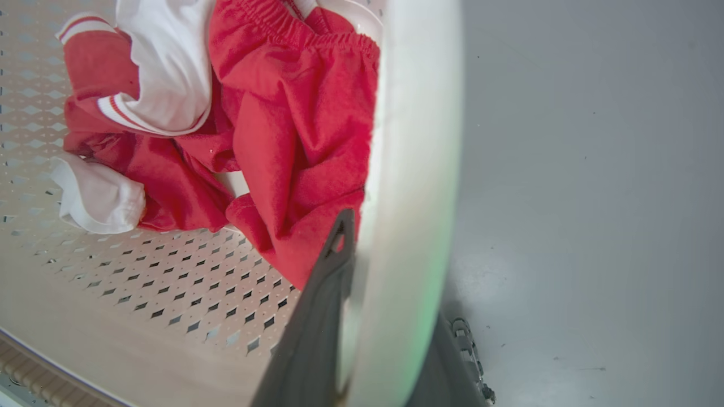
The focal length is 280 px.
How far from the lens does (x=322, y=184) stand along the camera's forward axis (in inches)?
7.67

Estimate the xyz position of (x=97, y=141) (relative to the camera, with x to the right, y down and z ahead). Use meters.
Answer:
(-0.217, -0.048, 0.221)

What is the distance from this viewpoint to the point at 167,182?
0.780 ft

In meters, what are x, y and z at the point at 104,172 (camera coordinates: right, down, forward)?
(-0.201, -0.021, 0.211)

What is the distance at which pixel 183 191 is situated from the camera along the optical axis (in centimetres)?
24.2

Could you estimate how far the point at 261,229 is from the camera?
0.216 meters

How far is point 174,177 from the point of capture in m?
0.238

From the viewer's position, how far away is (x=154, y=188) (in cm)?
23.3

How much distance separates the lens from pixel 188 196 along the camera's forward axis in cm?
24.3

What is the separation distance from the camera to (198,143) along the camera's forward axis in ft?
0.734

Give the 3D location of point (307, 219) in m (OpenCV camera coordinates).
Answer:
(-0.038, 0.014, 0.196)

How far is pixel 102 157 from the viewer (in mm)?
221
